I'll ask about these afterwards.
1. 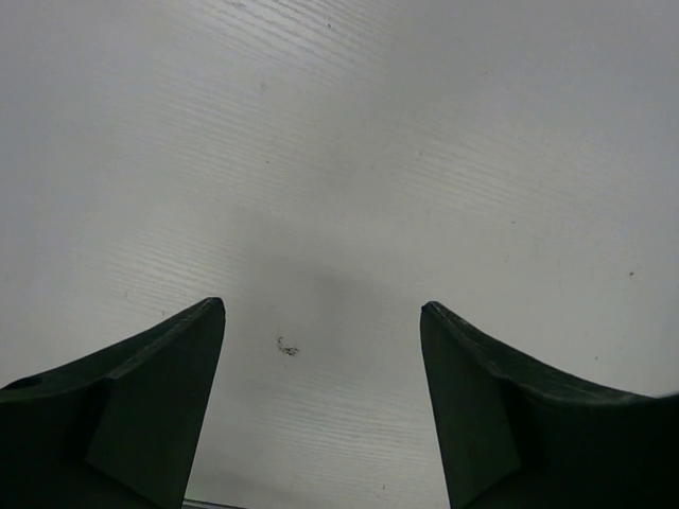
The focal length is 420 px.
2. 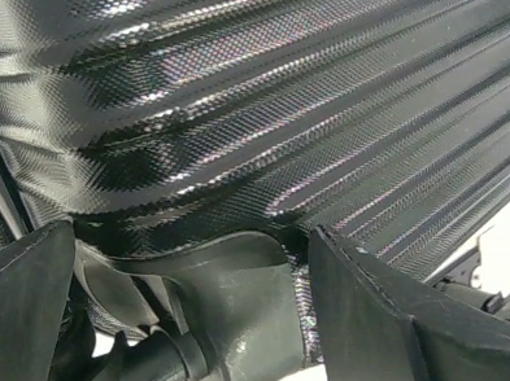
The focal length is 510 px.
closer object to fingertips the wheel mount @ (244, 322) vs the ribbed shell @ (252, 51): The wheel mount
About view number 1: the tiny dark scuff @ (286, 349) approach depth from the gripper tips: 48 mm
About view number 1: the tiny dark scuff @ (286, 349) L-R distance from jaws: Left 27 mm
